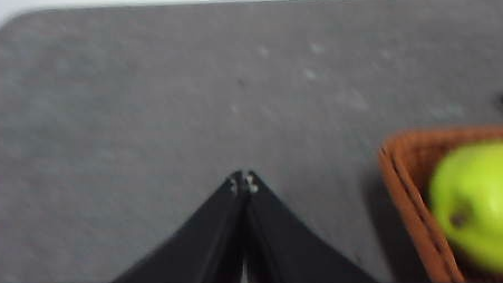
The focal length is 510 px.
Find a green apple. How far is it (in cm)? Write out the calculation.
Pixel: (501, 206)
Opposite edges: (501, 139), (501, 274)
Apparent span = 274 - 139 = 135 px
Actual span ≈ 7.4 cm
Depth = focal length · actual span / apparent span = 510 · 7.4 / 135 = 28.0 cm
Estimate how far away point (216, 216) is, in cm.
10.3
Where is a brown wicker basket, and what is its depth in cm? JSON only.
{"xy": [403, 176], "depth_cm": 29.8}
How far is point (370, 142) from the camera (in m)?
0.45
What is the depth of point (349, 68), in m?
0.57
